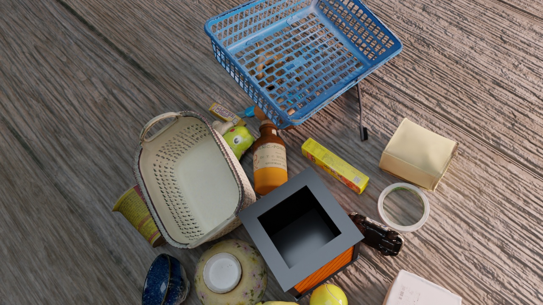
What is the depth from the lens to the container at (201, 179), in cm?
74.2
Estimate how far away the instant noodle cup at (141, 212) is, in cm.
78.0
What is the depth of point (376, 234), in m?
0.694
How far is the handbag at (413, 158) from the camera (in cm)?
74.5
